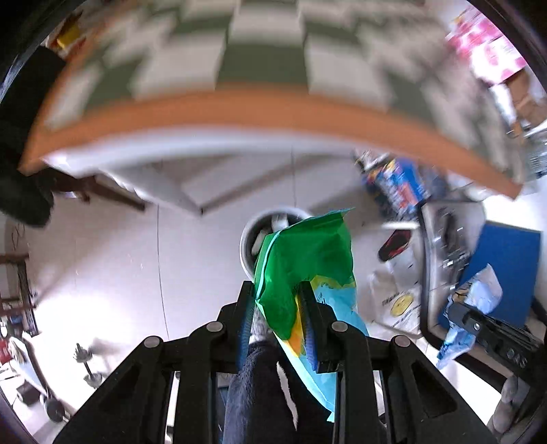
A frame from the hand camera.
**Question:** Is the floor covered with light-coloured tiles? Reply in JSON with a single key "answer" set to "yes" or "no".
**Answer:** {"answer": "yes"}

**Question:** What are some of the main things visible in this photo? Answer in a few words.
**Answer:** Checkered table, green packet, black gripper fingers, tiled floor

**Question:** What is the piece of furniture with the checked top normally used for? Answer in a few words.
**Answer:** Placing things on

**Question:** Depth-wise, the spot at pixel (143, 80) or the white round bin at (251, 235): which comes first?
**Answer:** spot at pixel (143, 80)

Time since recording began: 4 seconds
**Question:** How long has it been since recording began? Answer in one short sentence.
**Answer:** It has been 4 seconds since recording began.

